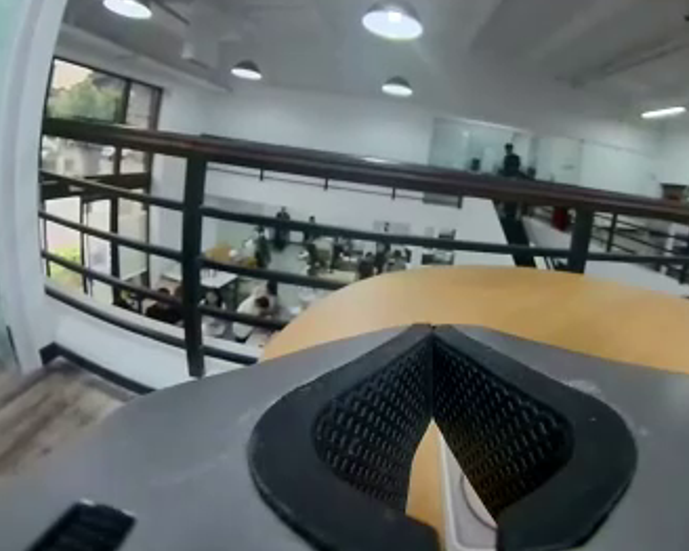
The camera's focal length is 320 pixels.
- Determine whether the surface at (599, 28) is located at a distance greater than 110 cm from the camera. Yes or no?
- Yes.
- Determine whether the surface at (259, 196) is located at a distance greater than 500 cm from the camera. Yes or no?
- Yes.
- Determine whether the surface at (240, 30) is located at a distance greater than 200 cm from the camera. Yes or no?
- Yes.
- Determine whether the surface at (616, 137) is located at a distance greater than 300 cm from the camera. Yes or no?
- Yes.
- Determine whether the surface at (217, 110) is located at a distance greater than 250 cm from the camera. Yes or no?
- Yes.
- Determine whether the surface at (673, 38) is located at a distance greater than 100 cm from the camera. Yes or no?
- Yes.
